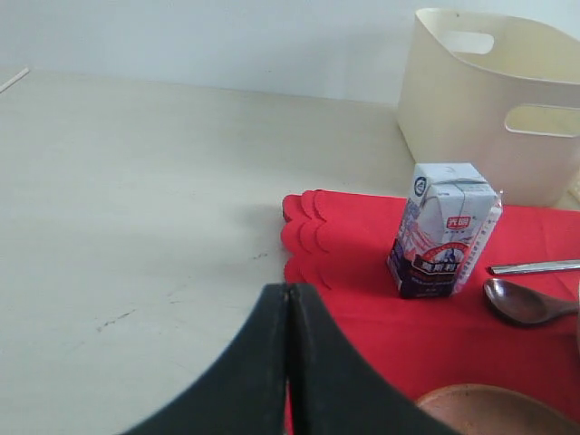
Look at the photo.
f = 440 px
[request] how long the milk carton located at x=451, y=201 is, in m? Tell me briefly.
[reply] About 0.106 m.
[request] depth of the wooden plate located at x=476, y=410
(in m) Tell me briefly.
[reply] 0.276 m from the camera.
[request] How far back from the lens is the milk carton located at x=451, y=201, in m? Tell me briefly.
[reply] It's roughly 0.292 m from the lens.
